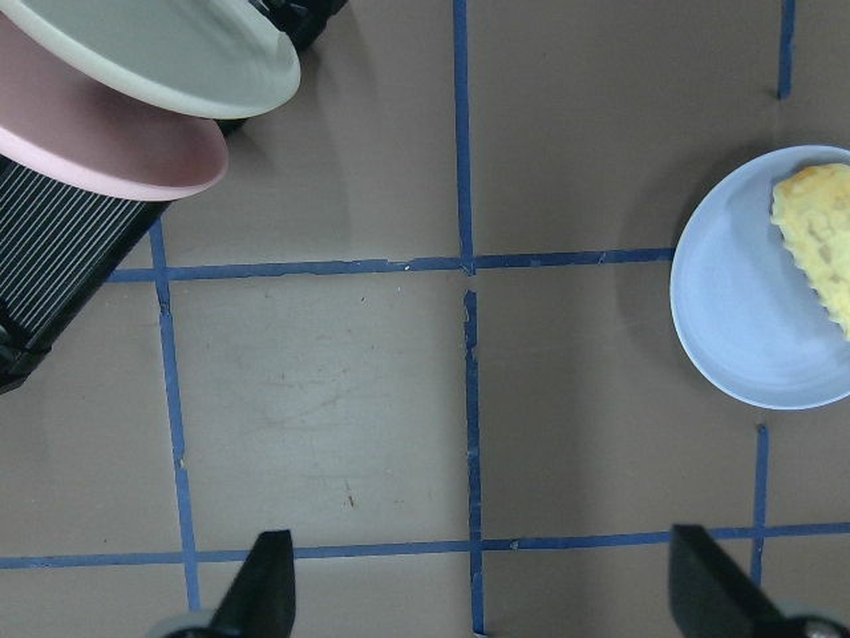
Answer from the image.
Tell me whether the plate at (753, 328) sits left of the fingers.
No
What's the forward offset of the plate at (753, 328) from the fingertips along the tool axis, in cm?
33.6
